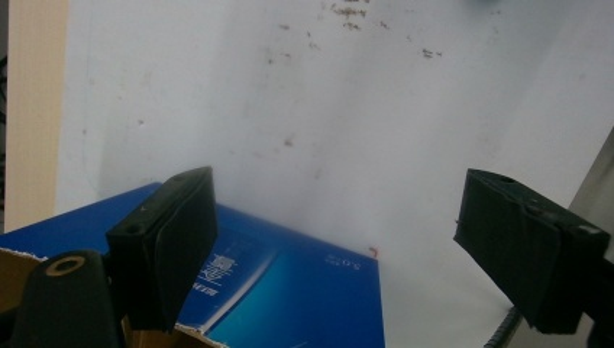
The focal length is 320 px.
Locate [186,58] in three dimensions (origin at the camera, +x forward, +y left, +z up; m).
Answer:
(0.297, 0.115, 0.110)

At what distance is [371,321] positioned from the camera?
0.720 ft

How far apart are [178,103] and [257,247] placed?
16.1cm

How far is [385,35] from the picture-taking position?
0.266 meters

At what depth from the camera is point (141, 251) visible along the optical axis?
2.54 inches

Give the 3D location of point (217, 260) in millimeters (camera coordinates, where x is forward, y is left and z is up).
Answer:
(235, 67, -64)

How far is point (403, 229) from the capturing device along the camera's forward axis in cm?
30.2

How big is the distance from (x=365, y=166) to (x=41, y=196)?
0.381m

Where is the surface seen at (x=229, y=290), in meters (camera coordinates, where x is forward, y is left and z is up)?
(0.207, 0.051, -0.077)

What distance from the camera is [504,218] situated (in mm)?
79

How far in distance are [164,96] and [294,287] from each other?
8.72 inches

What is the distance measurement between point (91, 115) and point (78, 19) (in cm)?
9.2

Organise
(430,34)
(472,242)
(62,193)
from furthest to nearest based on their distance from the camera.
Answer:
(62,193) > (430,34) > (472,242)

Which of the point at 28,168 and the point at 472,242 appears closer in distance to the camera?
the point at 472,242

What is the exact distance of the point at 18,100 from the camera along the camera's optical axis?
1.146 ft

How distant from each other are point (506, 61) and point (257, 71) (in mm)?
213

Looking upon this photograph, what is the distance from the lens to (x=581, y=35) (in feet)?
0.807

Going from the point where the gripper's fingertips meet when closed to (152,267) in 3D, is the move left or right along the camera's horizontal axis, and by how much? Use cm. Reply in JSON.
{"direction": "left", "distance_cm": 4.2}

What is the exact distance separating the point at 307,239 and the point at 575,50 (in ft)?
0.901

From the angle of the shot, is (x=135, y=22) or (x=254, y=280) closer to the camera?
(x=254, y=280)

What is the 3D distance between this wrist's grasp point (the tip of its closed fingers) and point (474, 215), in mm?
45

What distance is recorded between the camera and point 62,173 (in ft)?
1.139

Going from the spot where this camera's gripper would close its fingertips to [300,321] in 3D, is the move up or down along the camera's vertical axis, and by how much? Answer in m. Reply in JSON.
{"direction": "down", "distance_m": 0.086}

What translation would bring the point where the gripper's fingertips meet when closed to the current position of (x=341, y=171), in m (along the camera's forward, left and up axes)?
(0.185, -0.022, 0.010)

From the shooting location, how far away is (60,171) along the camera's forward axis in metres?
0.348

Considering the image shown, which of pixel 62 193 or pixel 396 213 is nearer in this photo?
pixel 396 213

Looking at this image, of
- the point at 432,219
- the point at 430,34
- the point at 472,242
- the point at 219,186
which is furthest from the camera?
the point at 219,186
